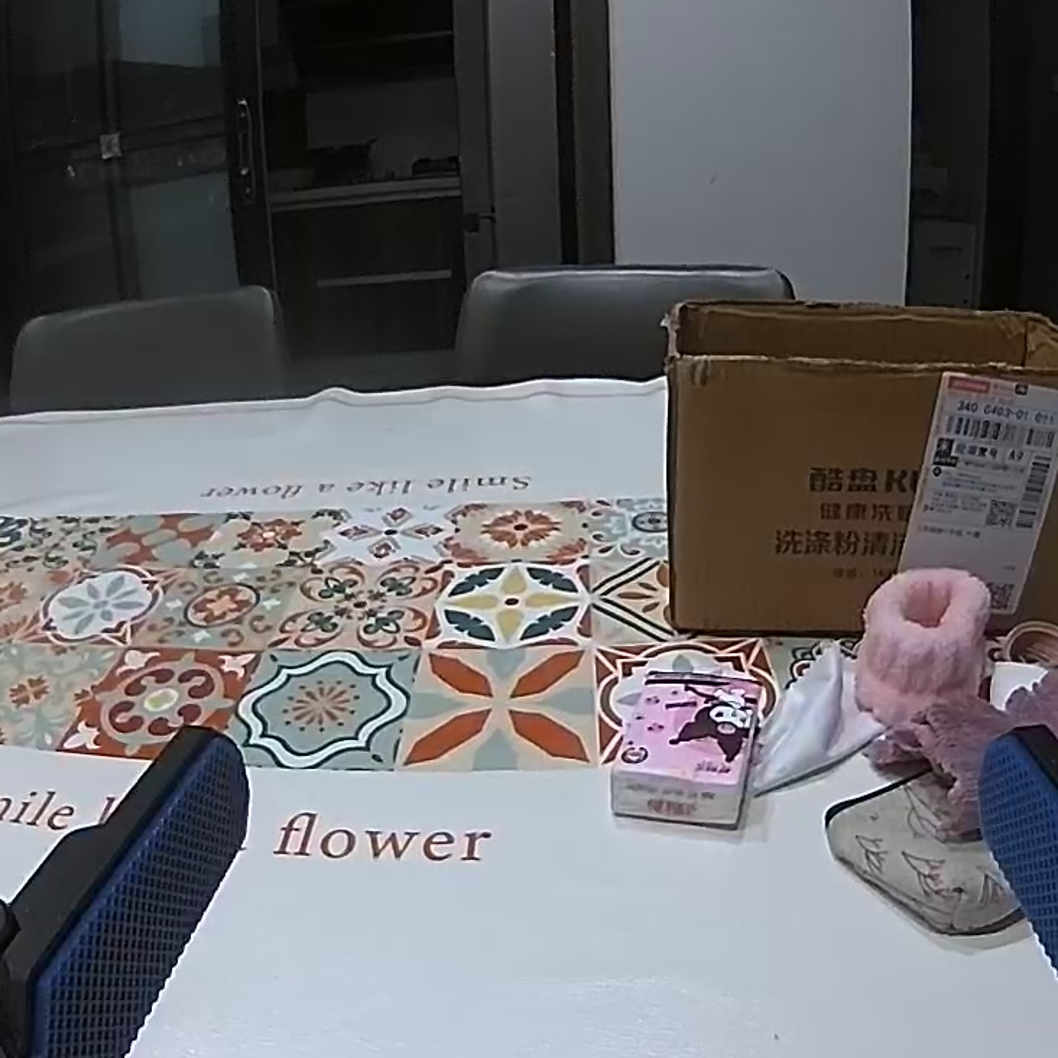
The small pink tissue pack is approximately 5 centimetres in width.
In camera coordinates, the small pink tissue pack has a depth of 34 centimetres.
